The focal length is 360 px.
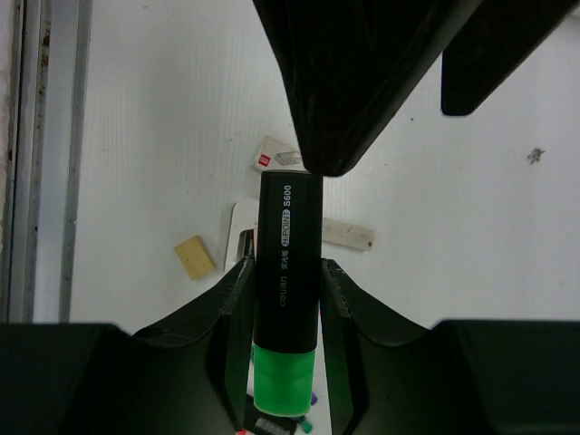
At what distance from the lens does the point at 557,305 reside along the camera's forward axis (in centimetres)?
37.4

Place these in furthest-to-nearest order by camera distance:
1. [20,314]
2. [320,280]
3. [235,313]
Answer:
[20,314]
[320,280]
[235,313]

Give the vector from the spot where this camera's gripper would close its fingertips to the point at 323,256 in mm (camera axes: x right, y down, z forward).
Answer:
(34, 16, 179)

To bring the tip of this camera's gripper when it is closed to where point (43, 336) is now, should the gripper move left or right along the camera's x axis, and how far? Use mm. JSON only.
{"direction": "left", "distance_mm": 23}

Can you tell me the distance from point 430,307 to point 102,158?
1.076ft

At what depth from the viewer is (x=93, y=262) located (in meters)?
0.292

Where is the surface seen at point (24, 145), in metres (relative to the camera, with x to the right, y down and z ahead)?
(-0.212, -0.057, 0.285)

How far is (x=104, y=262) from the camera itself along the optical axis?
0.294 meters

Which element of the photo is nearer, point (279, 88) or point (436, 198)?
point (279, 88)

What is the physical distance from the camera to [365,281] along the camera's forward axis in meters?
0.335

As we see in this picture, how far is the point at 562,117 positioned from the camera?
14.71 inches

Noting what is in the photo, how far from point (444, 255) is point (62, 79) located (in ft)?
1.232

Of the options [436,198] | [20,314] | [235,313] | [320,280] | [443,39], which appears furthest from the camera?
[436,198]

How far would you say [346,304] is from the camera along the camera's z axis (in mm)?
91

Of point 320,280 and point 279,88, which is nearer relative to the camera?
point 320,280

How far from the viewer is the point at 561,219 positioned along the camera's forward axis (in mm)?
374

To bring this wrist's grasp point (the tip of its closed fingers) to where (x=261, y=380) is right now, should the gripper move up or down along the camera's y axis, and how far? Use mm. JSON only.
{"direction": "down", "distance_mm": 47}

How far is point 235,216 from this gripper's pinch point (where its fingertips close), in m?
0.147

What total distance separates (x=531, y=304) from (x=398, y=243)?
166 millimetres

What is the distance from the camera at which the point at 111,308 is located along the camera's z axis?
11.61 inches

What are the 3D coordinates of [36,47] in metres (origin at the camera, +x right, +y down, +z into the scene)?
(-0.202, -0.136, 0.285)

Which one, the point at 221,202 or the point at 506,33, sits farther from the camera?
the point at 221,202

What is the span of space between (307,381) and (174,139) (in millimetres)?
230

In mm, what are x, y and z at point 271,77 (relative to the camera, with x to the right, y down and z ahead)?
(-14, -123, 317)

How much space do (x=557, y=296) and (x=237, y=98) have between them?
386 mm

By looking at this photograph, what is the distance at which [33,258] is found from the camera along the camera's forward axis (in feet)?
0.942

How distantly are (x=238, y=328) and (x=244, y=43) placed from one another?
0.288 m
